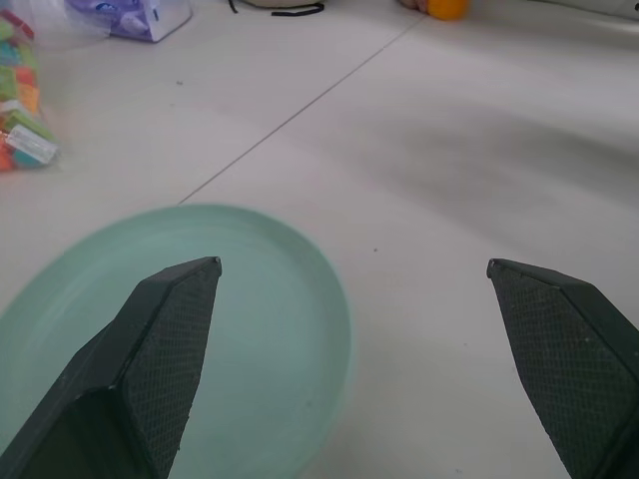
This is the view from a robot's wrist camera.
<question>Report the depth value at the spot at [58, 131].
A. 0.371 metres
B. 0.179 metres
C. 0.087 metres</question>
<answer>A. 0.371 metres</answer>
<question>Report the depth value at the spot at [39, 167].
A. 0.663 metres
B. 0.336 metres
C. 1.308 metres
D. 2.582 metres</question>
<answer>B. 0.336 metres</answer>
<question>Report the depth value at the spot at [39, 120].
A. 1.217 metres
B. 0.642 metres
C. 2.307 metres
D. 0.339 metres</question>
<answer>D. 0.339 metres</answer>
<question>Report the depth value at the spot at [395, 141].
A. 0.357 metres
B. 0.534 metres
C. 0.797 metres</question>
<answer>A. 0.357 metres</answer>
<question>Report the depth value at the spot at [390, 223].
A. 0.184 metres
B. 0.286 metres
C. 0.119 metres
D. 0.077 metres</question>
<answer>B. 0.286 metres</answer>
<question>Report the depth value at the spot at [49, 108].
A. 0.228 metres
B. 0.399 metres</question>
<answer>B. 0.399 metres</answer>
